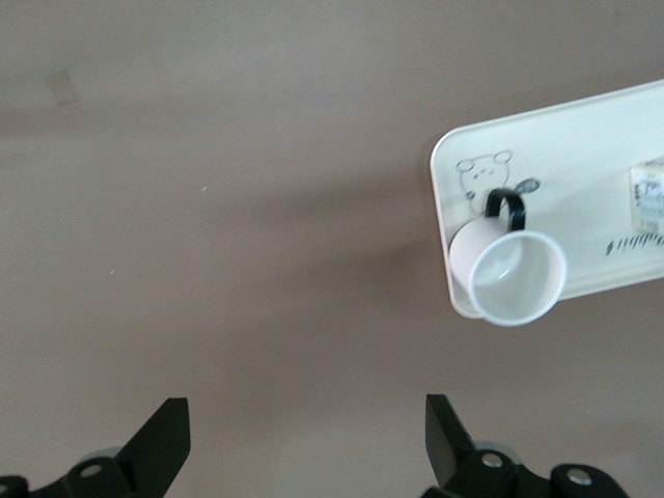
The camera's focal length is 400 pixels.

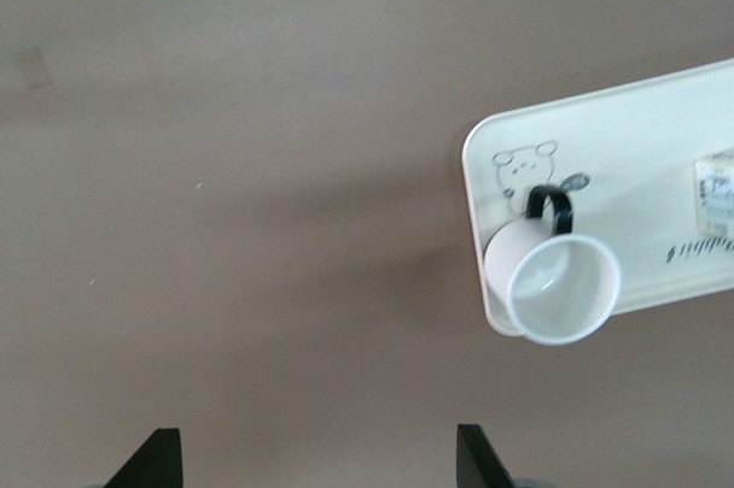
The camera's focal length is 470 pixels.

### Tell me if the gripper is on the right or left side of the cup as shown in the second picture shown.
left

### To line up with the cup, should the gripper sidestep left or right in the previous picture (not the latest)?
right

